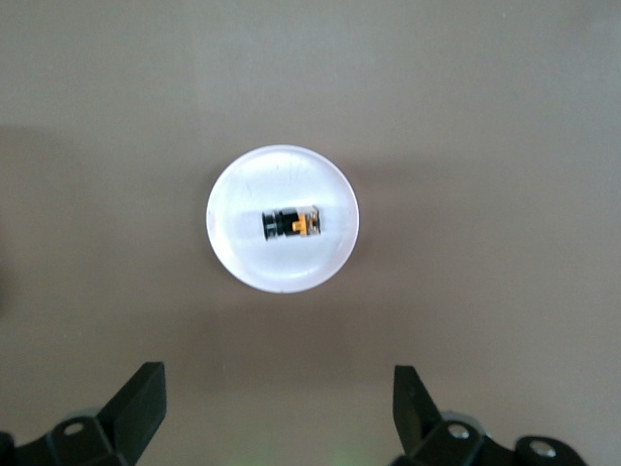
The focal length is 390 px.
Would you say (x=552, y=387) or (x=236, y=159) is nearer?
(x=236, y=159)

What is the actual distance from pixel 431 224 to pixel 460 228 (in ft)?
0.126

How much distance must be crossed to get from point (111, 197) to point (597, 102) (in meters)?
0.599

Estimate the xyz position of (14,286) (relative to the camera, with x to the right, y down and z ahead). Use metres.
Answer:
(-0.391, 0.071, 0.509)

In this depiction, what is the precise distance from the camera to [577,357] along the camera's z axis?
57.3cm

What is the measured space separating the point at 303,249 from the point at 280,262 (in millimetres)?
35

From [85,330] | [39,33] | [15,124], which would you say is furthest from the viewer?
[85,330]

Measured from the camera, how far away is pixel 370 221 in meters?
0.499

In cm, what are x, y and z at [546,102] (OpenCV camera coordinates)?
(28.1, -15.5, 46.1)

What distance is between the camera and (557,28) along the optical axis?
437mm

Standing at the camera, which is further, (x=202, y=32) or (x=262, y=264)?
(x=262, y=264)

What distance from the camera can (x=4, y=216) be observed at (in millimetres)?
480

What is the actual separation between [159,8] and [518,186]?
469 mm

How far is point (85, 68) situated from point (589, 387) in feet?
2.665

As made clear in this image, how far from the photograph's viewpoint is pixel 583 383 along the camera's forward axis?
0.588m

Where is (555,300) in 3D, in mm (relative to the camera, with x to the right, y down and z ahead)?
(343, 94, 542)

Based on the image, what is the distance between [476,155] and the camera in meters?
0.477

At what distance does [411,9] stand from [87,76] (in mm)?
370

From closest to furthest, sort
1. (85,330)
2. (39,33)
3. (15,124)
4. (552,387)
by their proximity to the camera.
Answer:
(39,33), (15,124), (85,330), (552,387)

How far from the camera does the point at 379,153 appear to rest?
0.473 m

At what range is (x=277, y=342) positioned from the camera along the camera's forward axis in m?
0.547

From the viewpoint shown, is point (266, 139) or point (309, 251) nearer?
point (266, 139)

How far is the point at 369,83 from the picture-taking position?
44.8cm
